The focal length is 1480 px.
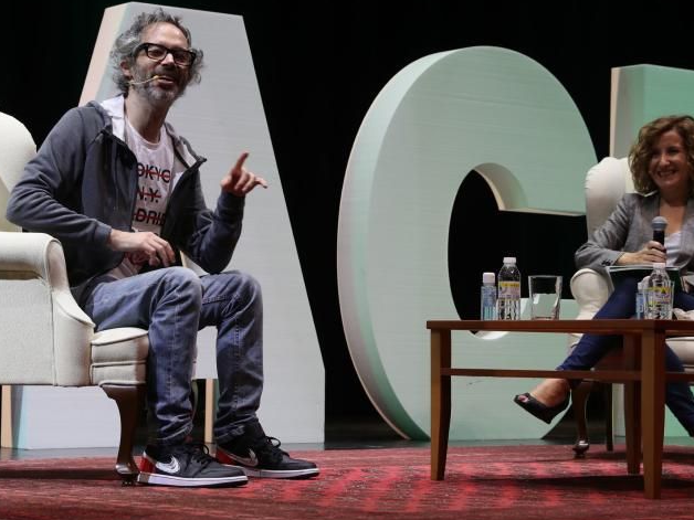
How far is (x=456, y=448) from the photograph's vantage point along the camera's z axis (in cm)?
491

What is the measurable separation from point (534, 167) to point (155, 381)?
2.91m

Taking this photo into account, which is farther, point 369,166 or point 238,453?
point 369,166

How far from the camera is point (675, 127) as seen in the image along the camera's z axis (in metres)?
4.56

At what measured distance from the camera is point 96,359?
10.6ft

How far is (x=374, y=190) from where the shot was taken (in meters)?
5.36

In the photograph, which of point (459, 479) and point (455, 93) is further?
point (455, 93)

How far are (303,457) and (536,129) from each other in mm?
2067

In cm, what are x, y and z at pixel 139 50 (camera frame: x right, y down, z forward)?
(-50, -51, 356)

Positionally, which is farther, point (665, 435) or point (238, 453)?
point (665, 435)

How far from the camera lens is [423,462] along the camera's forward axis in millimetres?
4262

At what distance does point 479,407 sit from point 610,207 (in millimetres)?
1128

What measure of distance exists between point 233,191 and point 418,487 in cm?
82

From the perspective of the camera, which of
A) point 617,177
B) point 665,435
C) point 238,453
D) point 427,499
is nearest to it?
point 427,499

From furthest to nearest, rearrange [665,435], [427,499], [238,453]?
[665,435]
[238,453]
[427,499]

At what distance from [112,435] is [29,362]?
1.74 m

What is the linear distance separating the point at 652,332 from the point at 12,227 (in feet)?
5.41

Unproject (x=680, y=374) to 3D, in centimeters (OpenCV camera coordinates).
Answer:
(74, 26, 332)

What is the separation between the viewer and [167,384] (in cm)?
324

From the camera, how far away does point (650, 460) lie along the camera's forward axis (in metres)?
3.19

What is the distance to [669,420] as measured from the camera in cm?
623

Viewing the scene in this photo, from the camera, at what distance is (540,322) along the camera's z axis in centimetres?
340

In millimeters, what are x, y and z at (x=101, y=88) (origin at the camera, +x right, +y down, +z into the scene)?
(-812, -565, 4873)
